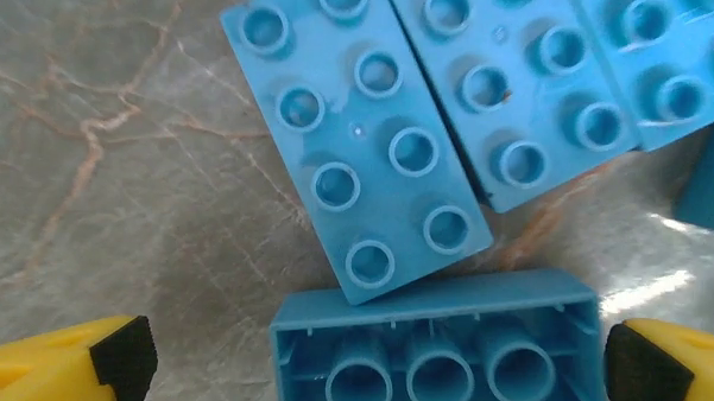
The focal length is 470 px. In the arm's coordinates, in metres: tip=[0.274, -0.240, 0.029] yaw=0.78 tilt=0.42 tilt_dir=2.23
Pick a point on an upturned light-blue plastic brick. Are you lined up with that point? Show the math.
Upturned light-blue plastic brick: pixel (433, 350)
Spot straight below the gripper: (380, 339)
Offset right in the image ≈ 0.010 m
Offset up in the image ≈ -0.001 m
Image right, in the arm's axes = (cos(yaw), sin(yaw)) = (cos(0.78), sin(0.78)) = (0.711, 0.703)
Image up, in the arm's axes = (-sin(yaw), cos(yaw)) = (-0.703, 0.711)
Move = offset right * image right + offset up * image up = 0.010 * (0.711, 0.703) + (-0.001) * (-0.703, 0.711) = (0.008, 0.006) m
Target = tip + move = (0.274, -0.240) + (0.008, 0.006) = (0.282, -0.234) m
Length of the move = sqrt(0.008^2 + 0.006^2) = 0.010 m
Lined up (within 0.02 m)? 0.010 < 0.02, so yes
